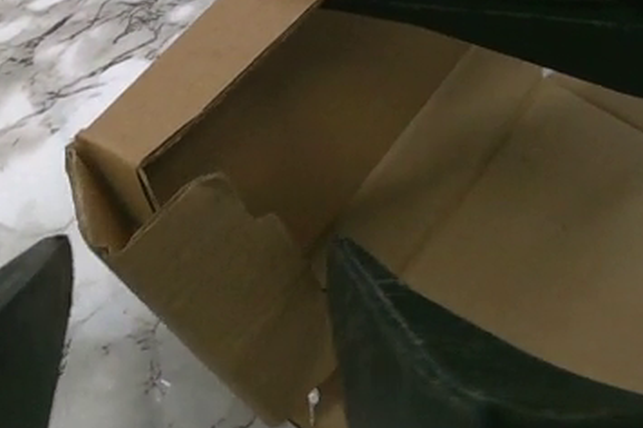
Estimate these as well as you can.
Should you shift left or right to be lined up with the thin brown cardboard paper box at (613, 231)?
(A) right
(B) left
(A) right
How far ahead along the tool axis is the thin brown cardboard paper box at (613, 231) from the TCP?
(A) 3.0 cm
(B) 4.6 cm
(A) 3.0 cm
